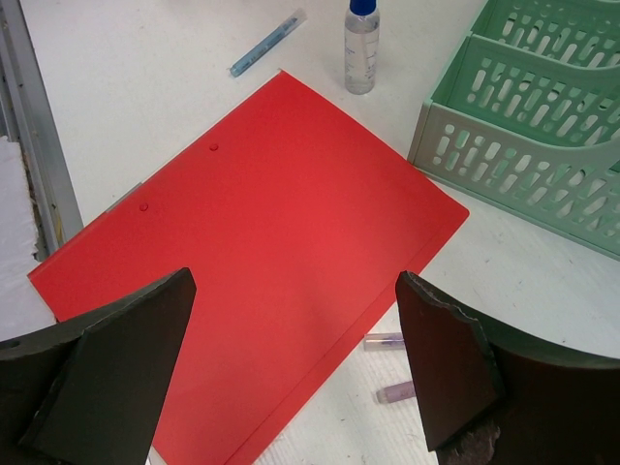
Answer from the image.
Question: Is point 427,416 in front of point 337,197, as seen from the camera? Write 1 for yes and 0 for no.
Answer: 1

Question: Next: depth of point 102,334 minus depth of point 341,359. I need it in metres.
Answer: -0.212

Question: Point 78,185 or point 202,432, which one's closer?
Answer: point 202,432

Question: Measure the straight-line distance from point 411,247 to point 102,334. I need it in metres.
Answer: 0.277

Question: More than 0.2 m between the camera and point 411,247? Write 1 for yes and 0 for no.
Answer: 1

